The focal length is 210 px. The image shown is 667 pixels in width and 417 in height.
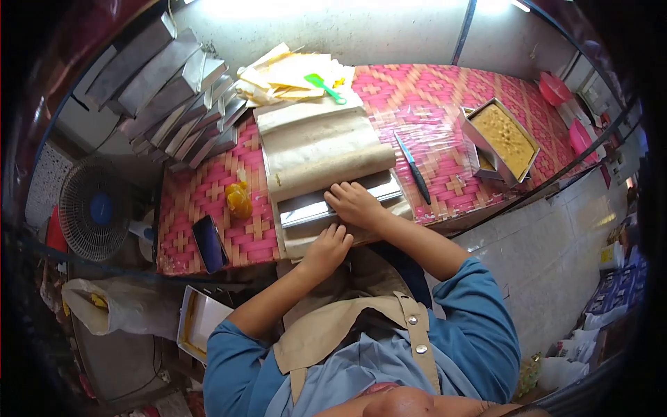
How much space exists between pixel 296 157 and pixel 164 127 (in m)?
0.36

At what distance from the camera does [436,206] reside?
0.48 m

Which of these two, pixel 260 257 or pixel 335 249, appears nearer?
pixel 335 249

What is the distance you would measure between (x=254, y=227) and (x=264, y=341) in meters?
0.27

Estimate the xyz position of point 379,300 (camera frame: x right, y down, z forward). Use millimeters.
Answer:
(80, 150, 311)

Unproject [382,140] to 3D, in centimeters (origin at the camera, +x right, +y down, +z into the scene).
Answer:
(14.2, -17.9, 54.7)

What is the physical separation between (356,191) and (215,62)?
491 mm

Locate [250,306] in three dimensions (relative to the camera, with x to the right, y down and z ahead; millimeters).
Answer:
(-145, 182, 340)

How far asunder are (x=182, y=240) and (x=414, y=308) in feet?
1.96

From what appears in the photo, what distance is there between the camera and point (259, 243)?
1.579 feet

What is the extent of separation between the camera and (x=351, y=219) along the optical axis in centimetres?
44.9

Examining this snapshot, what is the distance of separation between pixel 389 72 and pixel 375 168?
0.45 m

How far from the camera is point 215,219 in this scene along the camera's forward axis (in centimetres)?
51.0

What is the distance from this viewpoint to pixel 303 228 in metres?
0.49

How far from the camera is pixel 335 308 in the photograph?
1.079ft

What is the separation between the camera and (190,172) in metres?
0.57

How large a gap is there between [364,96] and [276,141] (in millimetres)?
316

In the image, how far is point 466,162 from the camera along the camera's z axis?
51.4 centimetres

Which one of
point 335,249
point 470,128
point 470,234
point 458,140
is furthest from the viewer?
point 470,234

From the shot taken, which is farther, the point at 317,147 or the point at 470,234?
the point at 470,234

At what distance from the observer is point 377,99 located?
60.1 centimetres

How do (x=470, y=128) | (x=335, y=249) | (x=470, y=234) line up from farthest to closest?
(x=470, y=234)
(x=470, y=128)
(x=335, y=249)
